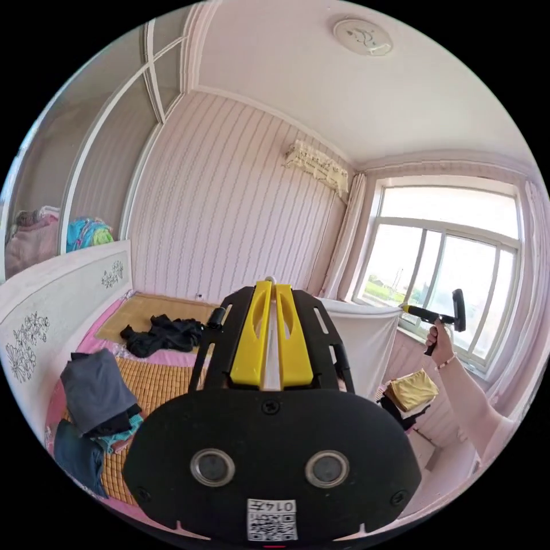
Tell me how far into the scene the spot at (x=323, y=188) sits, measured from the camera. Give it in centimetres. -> I'd say 216.8 cm.
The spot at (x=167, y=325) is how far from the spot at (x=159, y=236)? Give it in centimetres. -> Roughly 102.7 cm in a straight line.
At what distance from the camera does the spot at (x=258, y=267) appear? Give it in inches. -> Looks like 86.8 in.
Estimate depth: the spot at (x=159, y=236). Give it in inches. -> 60.1 in from the camera.
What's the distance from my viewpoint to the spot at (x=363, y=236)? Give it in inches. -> Approximately 91.9 in.
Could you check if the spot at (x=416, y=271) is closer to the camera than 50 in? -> no
